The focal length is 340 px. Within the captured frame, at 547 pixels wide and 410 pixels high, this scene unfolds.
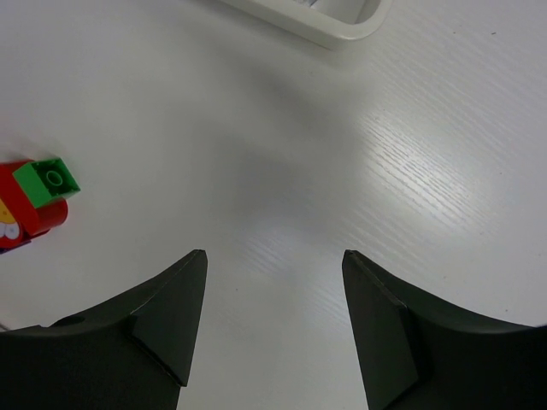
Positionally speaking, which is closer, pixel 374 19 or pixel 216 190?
pixel 374 19

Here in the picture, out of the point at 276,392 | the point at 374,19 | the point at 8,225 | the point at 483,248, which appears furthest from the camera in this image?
the point at 276,392

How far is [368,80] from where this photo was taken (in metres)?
0.226

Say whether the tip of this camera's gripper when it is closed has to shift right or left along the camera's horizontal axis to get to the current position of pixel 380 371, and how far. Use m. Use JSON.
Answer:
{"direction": "right", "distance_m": 0.032}

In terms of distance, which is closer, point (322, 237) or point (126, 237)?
point (322, 237)

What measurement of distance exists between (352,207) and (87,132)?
0.218 meters

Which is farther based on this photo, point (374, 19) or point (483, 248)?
point (483, 248)

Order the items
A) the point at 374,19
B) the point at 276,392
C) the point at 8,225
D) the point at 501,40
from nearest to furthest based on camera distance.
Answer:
the point at 374,19, the point at 501,40, the point at 8,225, the point at 276,392

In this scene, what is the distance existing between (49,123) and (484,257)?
14.01 inches

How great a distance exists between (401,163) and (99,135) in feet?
0.767

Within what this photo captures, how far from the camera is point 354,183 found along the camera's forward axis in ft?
0.805

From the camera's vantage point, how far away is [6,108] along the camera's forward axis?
0.275 metres

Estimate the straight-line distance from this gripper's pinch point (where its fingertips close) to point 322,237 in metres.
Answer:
0.116

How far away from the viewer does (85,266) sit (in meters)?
0.303

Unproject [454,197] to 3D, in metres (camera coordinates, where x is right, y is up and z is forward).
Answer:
(0.124, 0.008, 0.237)

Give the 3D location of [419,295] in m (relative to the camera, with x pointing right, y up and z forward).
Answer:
(0.038, -0.024, 0.091)

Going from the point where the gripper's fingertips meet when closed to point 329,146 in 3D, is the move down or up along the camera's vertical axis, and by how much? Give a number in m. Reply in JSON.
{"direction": "up", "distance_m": 0.066}

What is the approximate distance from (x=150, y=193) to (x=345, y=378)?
228 mm

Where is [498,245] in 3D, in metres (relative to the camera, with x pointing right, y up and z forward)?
(0.158, -0.026, 0.241)

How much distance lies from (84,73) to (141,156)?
0.249ft

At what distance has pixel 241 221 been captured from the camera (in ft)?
0.876

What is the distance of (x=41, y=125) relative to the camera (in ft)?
0.897

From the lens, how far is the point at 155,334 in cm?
8.7

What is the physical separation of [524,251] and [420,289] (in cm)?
19.6

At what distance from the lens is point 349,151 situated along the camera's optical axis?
9.46 inches

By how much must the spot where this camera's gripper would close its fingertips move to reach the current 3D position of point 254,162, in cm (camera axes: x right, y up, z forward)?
(-1.6, 5.6, 10.4)

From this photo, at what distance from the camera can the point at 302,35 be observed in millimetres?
219
